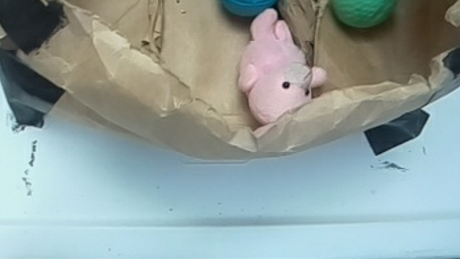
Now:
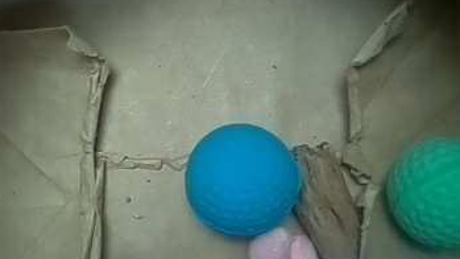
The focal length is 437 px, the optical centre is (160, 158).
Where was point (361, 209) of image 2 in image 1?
[317, 10]
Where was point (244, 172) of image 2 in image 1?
out of view
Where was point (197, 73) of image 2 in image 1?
out of view
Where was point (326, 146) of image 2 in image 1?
out of view
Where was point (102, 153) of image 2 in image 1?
out of view
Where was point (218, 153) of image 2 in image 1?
out of view
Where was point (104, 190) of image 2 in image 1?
out of view
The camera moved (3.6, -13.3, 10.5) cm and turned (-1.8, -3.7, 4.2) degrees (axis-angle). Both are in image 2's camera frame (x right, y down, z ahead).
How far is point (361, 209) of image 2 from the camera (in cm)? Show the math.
In image 1: (317, 10)
Lens distortion: small
With the camera's turn undone = (317, 10) rotated by (1.8, 3.7, -4.2) degrees = (339, -22)
Disparity in y = -22 - 209 = -231 px
Pixels from centre = -22 - 158 = -180 px
Depth = (focal length × move down - pixels from centre × move ahead) / disparity = (437 × (-13.3) - (-180) × 10.5) / (-231) = (-5812.1 - (-1890)) / (-231) = -3922.1 / (-231) = 17.0 cm
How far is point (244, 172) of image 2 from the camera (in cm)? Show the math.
In image 1: out of view, so can't triangulate
Estimated depth ≈ 14.9 cm
